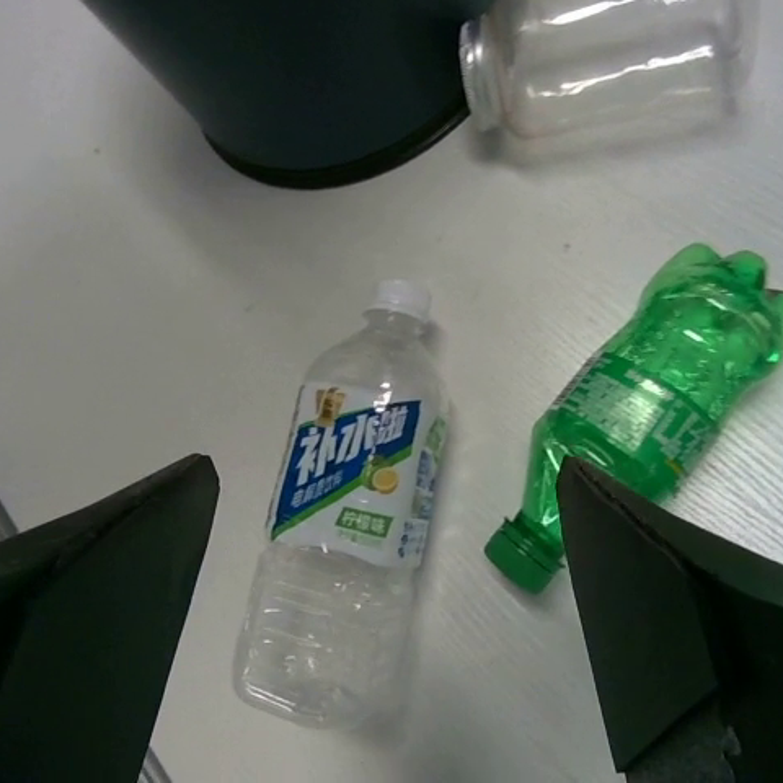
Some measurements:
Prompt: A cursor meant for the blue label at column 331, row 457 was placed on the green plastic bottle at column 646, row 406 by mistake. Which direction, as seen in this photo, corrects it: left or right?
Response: left

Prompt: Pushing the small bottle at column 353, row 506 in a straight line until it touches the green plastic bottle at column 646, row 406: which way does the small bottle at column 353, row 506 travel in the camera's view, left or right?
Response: right

